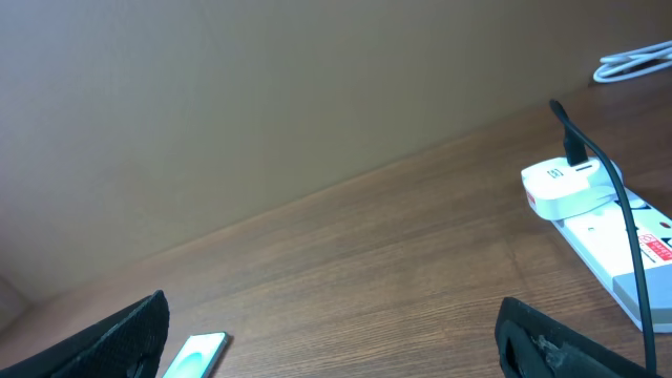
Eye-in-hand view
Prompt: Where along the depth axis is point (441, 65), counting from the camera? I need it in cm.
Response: 54.2

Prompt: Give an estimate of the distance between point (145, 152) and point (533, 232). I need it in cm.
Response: 65.7

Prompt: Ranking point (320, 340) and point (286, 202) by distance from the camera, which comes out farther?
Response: point (286, 202)

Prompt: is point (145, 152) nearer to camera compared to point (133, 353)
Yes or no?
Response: No.

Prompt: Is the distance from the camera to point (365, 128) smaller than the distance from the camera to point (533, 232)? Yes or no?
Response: No.

